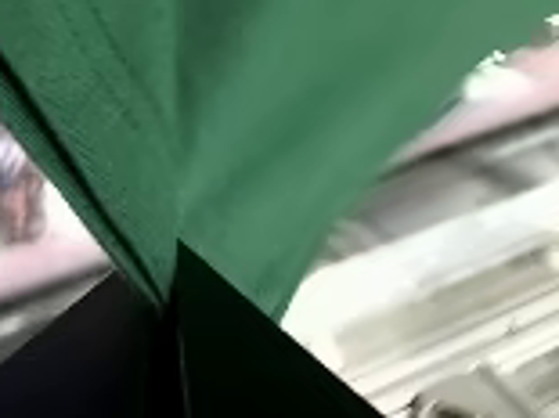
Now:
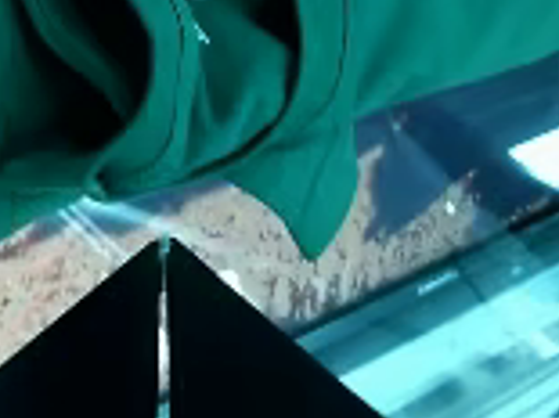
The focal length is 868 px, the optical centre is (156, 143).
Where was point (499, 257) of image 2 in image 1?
out of view
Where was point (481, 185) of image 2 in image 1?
out of view
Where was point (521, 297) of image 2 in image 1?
out of view
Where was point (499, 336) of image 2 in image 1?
out of view
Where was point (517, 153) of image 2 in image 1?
out of view
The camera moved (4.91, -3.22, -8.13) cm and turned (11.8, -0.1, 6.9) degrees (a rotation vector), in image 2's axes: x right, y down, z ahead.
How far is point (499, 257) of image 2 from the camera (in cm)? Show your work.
In image 1: out of view, so can't triangulate
Depth by eye ≈ 50.5 cm
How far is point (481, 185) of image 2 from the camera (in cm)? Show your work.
In image 1: out of view, so can't triangulate
Depth by eye ≈ 47.6 cm
